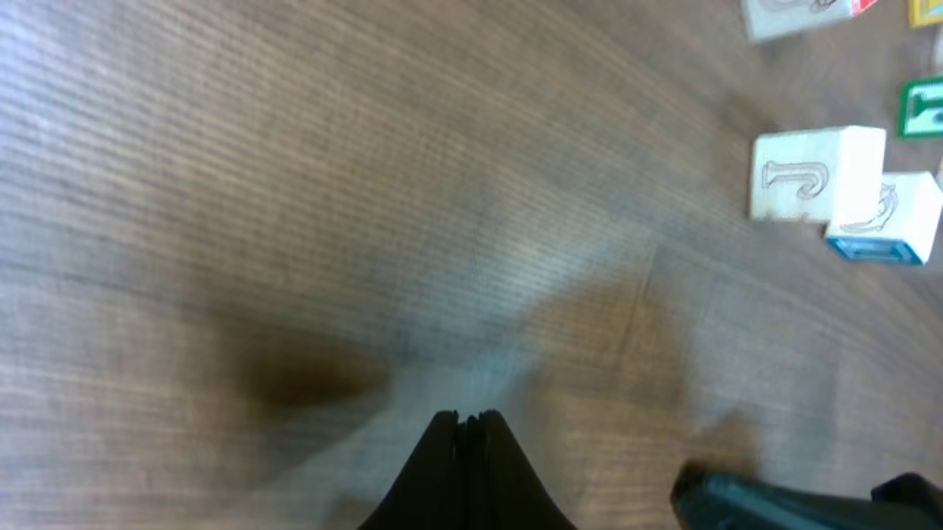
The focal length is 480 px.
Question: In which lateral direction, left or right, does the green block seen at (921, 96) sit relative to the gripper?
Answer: That's right.

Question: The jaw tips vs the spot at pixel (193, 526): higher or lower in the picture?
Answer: In the picture, the jaw tips appear higher than the spot at pixel (193, 526).

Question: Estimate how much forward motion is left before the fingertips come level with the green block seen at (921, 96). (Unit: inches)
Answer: Estimated 7.2 in.

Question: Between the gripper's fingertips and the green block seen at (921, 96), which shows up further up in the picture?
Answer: The green block seen at (921, 96) is further up in the picture.

